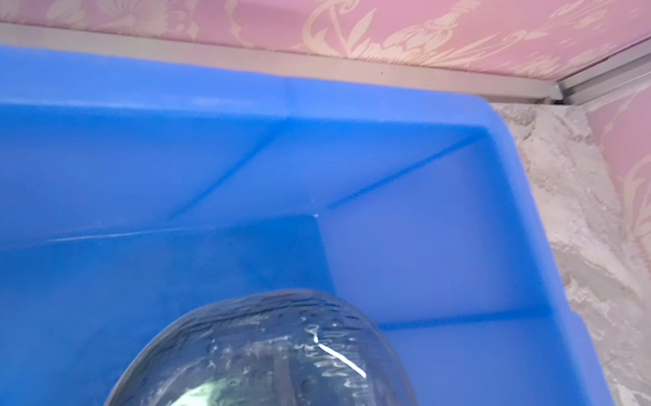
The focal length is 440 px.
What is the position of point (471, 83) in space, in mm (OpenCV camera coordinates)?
(125, -102, 453)

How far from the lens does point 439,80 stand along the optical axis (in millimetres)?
416

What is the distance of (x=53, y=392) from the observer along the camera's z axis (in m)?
0.13

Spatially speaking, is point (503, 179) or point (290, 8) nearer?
point (503, 179)

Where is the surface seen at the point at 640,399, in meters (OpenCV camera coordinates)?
(0.249, 0.154, 0.440)

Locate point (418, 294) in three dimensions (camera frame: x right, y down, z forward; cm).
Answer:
(3.7, 3.8, 20.8)

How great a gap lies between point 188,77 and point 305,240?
0.15 meters

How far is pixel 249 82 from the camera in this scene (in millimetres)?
106

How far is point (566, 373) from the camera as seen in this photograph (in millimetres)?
172

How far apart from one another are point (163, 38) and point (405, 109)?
15.2 cm

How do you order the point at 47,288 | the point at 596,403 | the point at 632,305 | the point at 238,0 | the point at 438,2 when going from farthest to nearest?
1. the point at 632,305
2. the point at 438,2
3. the point at 238,0
4. the point at 596,403
5. the point at 47,288

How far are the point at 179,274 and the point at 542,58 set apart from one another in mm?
453

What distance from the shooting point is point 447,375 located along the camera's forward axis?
201mm

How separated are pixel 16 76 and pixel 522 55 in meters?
0.48

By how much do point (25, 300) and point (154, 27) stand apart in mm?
151

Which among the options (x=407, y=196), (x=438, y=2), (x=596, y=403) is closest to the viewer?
(x=596, y=403)

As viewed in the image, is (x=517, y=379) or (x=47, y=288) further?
(x=517, y=379)

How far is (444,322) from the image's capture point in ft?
0.66

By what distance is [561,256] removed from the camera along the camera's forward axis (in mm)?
427

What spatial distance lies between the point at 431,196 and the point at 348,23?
14.3 cm

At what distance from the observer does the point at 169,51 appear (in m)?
0.23

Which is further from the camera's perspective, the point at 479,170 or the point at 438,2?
the point at 438,2

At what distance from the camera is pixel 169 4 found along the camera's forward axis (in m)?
0.21
